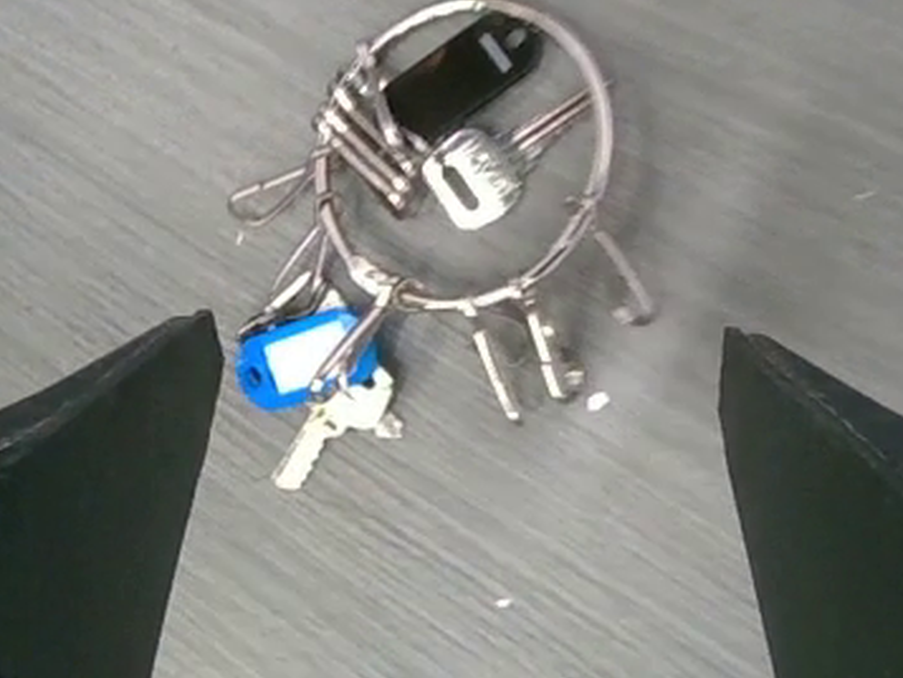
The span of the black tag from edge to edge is 0.02 m.
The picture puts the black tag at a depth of 0.26 m.
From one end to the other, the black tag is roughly 0.04 m.
